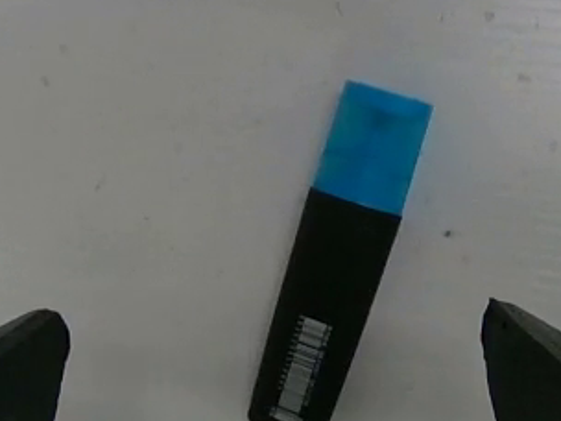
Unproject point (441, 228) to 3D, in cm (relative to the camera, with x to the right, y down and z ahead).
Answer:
(4.7, 0.5, 20.9)

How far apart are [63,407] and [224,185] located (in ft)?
0.30

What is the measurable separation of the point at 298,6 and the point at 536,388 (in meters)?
0.14

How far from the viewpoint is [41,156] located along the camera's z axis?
239 millimetres

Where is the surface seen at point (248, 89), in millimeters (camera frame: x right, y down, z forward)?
(-10, -36, 222)

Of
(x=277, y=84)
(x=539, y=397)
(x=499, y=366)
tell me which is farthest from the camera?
(x=277, y=84)

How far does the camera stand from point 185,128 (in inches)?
8.93

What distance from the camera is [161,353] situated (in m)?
0.23

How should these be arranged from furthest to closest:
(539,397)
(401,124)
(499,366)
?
(401,124), (499,366), (539,397)

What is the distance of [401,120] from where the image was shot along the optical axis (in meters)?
0.20

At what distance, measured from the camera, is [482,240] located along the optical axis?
8.14 inches

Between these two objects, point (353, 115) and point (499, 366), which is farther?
point (353, 115)

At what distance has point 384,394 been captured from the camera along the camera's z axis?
0.703 ft

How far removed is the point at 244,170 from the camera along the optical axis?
0.22 m

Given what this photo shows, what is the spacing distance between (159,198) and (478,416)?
0.12 m

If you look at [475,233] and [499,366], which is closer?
[499,366]

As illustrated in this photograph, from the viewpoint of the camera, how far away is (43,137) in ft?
0.78

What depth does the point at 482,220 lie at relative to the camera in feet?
0.68

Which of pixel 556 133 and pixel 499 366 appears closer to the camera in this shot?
pixel 499 366

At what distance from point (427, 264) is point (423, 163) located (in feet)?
0.10

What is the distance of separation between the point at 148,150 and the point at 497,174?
0.347 feet

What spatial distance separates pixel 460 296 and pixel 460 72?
6.4 cm

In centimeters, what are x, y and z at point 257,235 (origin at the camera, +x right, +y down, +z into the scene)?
(-0.7, 0.8, 22.2)
